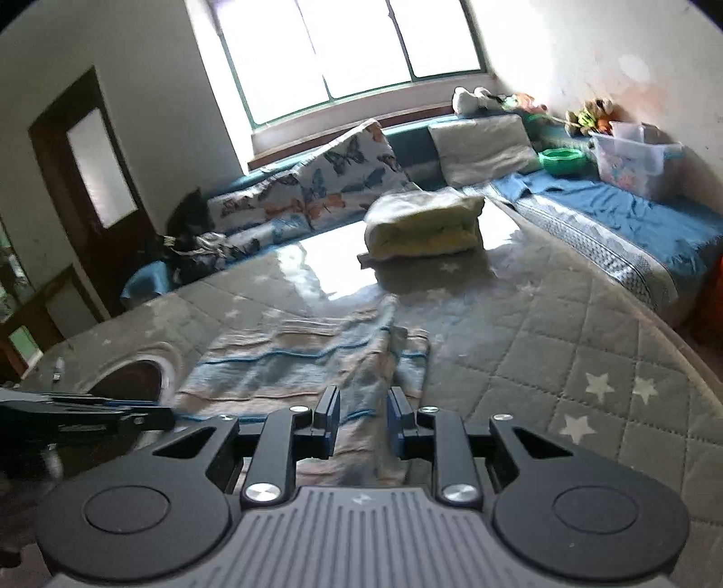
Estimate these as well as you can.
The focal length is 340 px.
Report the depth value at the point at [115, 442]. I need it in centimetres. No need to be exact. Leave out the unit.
28
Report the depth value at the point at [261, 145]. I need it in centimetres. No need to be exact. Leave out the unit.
240
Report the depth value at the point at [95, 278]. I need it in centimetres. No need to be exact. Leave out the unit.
224
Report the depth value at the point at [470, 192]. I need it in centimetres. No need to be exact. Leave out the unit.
160
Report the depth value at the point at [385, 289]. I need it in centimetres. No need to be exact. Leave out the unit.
37
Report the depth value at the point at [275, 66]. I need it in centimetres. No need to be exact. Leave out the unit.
218
